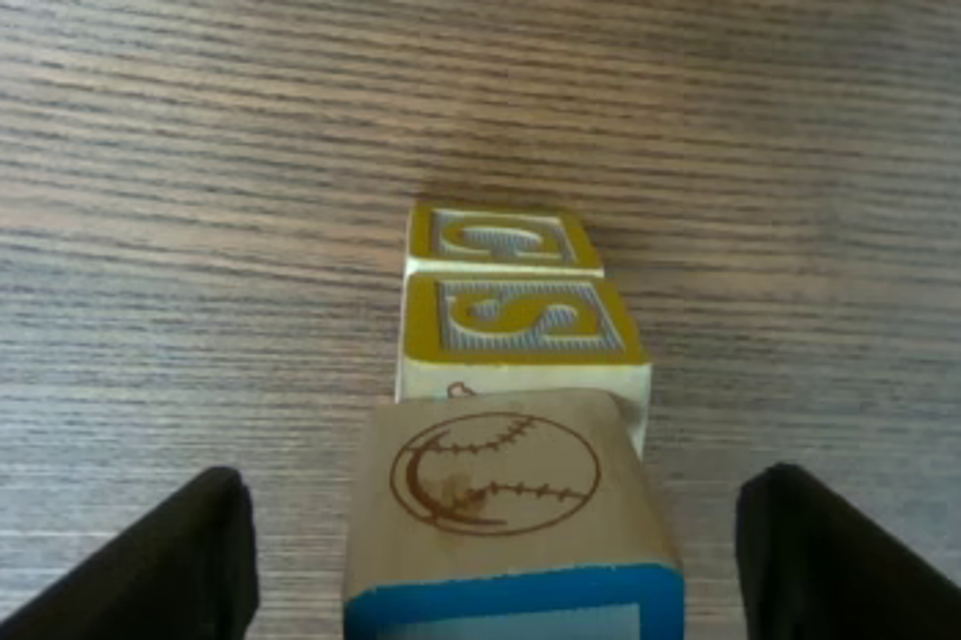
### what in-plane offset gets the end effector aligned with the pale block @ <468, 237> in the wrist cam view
0.6 cm to the left and 0.3 cm up

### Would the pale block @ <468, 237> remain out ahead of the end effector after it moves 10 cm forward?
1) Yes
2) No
2

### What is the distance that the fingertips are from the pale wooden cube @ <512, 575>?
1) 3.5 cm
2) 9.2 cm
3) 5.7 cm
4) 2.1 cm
4

